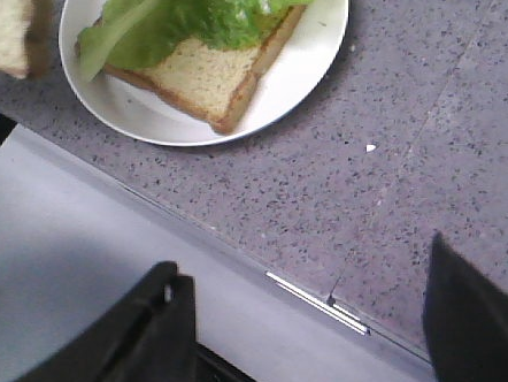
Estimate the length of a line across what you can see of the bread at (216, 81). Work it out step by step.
True span ≈ 5.5 cm
Opposite edges: (206, 46), (232, 130)
Apparent span = √((232 - 206)² + (130 - 46)²) = 88 px
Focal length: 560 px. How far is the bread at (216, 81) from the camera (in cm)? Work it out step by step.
Distance from the camera = focal length · true span / apparent span = 560 · 5.5 / 88 = 35.0 cm
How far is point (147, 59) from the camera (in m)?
0.337
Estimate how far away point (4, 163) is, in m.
1.363
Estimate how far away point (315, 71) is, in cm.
33.5
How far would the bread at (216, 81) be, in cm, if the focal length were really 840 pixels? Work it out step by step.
Distance from the camera = focal length · true span / apparent span = 840 · 5.5 / 88 = 52.5 cm
